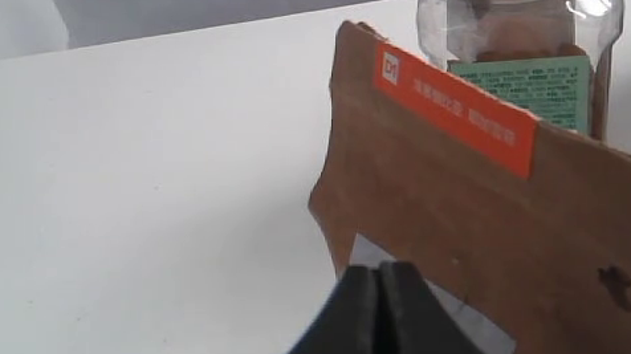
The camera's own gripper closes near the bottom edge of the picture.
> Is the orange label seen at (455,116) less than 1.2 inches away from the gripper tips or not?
No.
